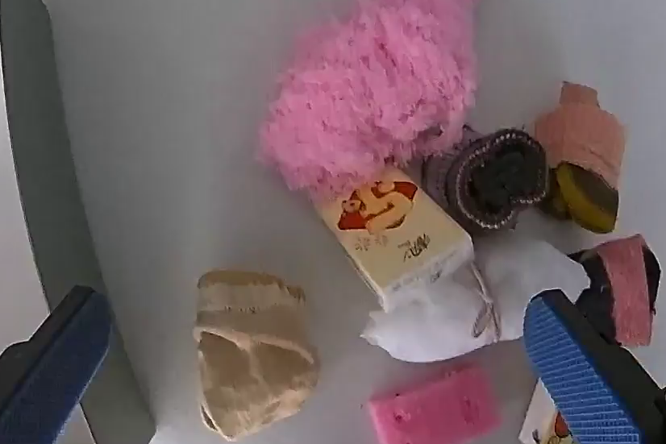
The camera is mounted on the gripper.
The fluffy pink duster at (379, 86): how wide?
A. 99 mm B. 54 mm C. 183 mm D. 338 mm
A
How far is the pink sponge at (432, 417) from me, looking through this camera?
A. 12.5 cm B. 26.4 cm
B
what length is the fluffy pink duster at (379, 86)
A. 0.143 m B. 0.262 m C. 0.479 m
A
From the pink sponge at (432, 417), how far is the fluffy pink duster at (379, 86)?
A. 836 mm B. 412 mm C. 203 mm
C
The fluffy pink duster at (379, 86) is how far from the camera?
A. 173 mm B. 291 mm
B
